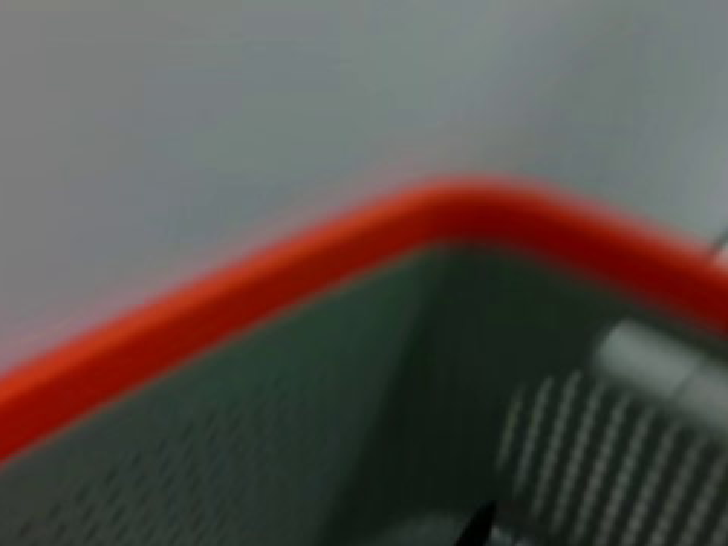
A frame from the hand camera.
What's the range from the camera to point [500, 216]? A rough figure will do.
About 349 mm
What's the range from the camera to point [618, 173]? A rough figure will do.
About 483 mm
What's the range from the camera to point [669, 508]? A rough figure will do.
About 369 mm
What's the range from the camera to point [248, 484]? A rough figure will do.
About 356 mm
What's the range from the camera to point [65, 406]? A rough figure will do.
About 264 mm
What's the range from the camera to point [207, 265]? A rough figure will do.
About 291 mm
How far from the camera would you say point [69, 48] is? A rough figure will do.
About 219 mm
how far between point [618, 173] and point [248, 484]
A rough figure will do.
About 253 mm
